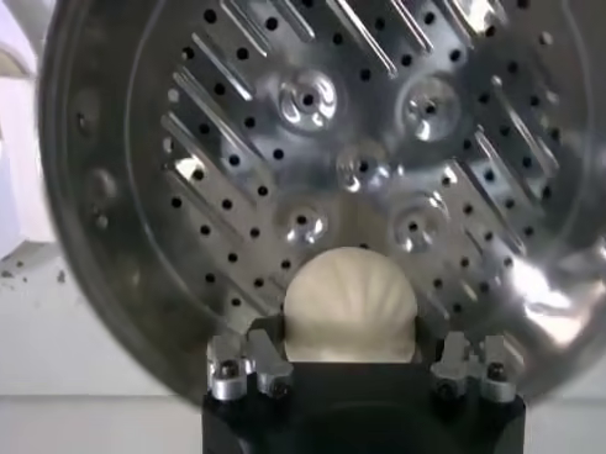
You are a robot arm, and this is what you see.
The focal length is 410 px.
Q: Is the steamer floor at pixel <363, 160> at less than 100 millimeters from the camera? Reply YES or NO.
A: NO.
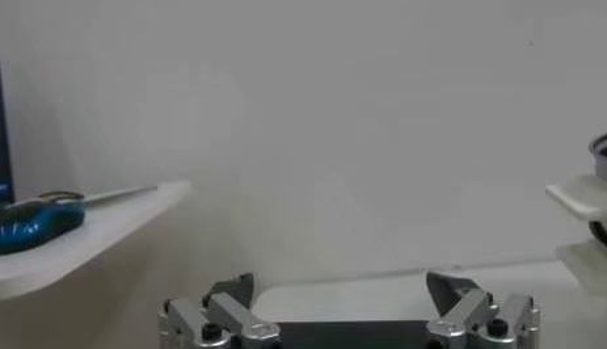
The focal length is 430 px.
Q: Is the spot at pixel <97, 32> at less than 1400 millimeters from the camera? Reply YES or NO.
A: YES.
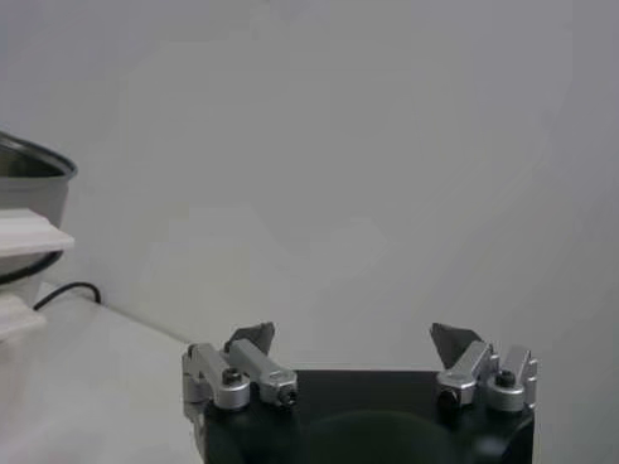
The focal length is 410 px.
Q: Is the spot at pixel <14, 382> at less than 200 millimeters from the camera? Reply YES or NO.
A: NO.
